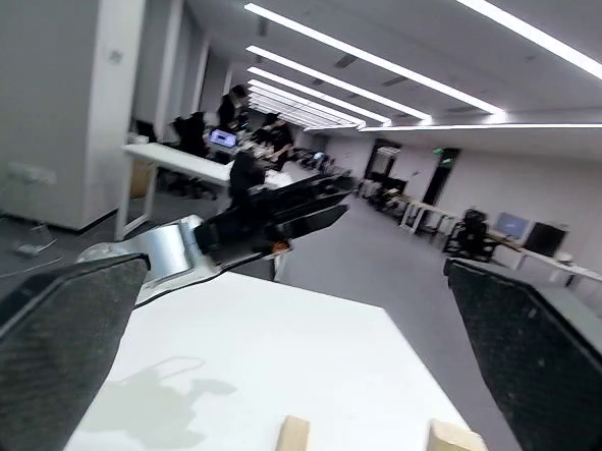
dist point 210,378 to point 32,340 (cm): 47.1
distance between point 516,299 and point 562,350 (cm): 1.3
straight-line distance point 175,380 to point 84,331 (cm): 45.1
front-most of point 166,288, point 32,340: point 32,340
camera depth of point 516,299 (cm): 6.5
